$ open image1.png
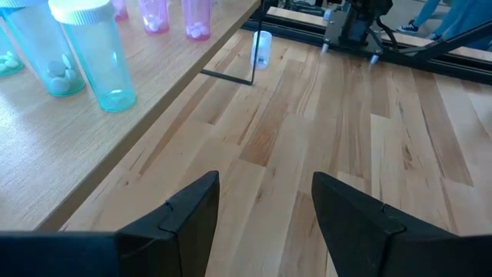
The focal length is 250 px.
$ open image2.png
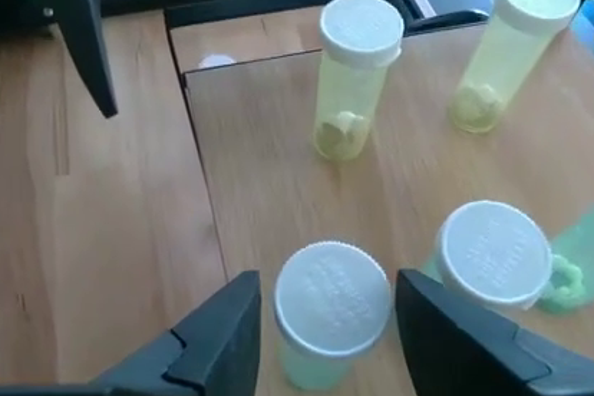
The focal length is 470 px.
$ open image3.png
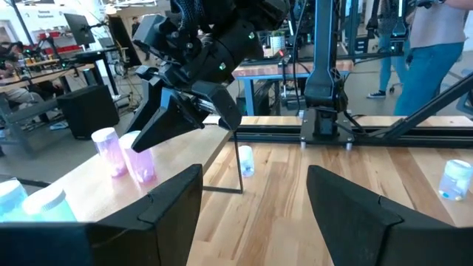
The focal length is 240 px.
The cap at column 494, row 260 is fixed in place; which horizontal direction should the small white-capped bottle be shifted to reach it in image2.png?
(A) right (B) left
A
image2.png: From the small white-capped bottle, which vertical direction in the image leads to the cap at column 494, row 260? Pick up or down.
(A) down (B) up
A
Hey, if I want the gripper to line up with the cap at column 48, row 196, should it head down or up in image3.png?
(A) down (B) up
A
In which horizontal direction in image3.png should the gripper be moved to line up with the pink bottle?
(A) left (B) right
A
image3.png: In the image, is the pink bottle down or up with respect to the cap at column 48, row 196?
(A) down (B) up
B
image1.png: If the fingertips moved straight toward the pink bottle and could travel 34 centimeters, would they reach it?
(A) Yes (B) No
A
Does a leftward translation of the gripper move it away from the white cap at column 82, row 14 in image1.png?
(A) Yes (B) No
B
